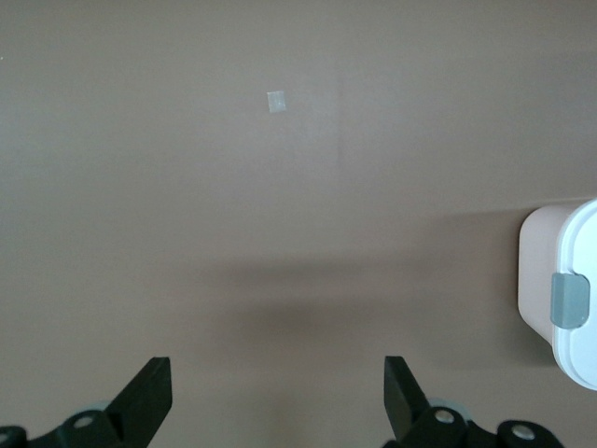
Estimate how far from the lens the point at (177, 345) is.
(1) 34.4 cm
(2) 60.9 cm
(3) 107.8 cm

2

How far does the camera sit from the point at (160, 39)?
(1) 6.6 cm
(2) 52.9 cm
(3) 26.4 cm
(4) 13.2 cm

2

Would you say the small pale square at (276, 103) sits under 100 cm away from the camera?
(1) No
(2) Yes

2

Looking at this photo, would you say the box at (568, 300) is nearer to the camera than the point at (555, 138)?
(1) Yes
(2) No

1

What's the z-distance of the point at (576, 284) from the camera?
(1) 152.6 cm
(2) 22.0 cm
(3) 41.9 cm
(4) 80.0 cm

3

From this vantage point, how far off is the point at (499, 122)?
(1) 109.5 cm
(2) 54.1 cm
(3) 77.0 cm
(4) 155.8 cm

2

